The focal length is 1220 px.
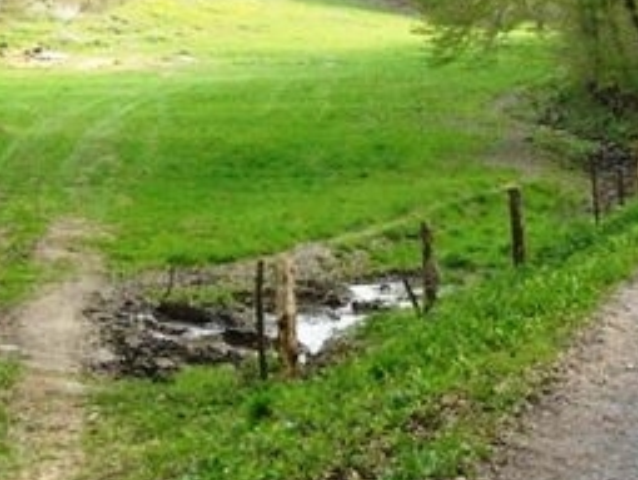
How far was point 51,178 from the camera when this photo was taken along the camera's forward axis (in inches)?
1148

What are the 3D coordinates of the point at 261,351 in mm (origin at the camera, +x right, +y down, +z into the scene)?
(-700, 1328, 14849)

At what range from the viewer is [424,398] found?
33.5 ft

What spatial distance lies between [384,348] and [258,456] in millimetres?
3812

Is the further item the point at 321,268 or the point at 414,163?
the point at 414,163

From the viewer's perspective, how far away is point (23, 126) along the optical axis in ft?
116

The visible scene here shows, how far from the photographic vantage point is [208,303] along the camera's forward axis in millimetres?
20231

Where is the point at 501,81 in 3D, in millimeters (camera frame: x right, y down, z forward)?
(7519, -6584, 50821)

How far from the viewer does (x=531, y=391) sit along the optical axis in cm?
1019

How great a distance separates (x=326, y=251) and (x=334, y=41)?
161 feet

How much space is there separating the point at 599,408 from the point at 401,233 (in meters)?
15.5

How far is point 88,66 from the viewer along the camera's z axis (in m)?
52.4

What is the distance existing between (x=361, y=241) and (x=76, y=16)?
43112 millimetres

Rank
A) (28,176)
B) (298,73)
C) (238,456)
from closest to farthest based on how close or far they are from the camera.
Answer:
(238,456)
(28,176)
(298,73)

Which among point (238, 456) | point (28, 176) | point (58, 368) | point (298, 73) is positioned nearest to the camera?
point (238, 456)

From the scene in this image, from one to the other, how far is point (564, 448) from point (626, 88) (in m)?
30.1

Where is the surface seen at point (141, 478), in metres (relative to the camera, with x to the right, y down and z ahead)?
(-1.60, 2.14, 11.13)

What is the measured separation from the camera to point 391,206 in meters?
27.5

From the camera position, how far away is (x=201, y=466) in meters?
10.4

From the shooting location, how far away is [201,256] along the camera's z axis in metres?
22.9

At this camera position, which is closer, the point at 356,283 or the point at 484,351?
the point at 484,351

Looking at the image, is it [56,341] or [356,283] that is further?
[356,283]

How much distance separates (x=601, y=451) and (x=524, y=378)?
1.47 metres
